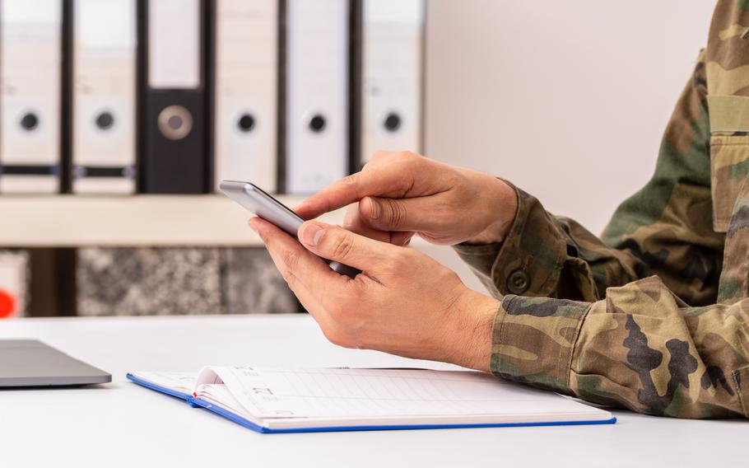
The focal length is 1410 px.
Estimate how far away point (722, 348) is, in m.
0.86
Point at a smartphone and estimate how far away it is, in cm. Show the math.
Pixel: (272, 213)
Endpoints: (222, 180), (359, 273)
Apparent size = sqrt((359 - 222)^2 + (273 - 180)^2) = 166 px
Actual size: about 10.6 cm
Distance = focal length * actual size / apparent size = 1410 * 10.6 / 166 = 90.0 cm
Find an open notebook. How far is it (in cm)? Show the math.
Pixel: (368, 400)
Endpoints: (127, 376), (615, 419)
Apparent size = sqrt((615 - 127)^2 + (419 - 376)^2) = 490 px
Actual size: about 28.9 cm
Distance = focal length * actual size / apparent size = 1410 * 28.9 / 490 = 83.2 cm
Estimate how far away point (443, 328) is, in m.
0.89
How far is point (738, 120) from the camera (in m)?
1.15
